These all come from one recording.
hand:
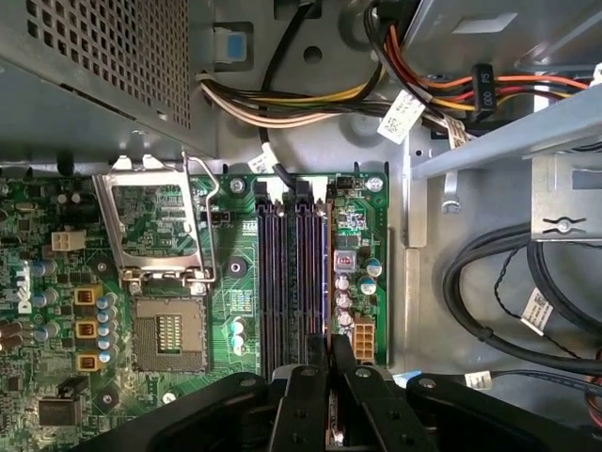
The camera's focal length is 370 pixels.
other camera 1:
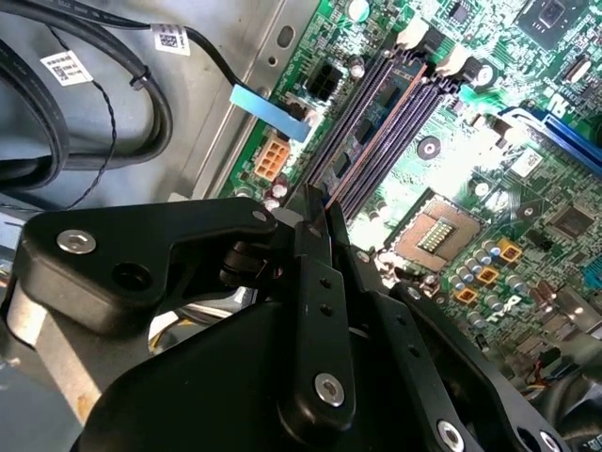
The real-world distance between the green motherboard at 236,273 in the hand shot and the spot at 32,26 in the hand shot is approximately 0.142 meters.
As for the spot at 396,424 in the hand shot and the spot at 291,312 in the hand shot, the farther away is the spot at 291,312 in the hand shot.
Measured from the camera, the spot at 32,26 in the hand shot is 0.074 meters away.
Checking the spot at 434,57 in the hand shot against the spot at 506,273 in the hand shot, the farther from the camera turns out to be the spot at 506,273 in the hand shot.
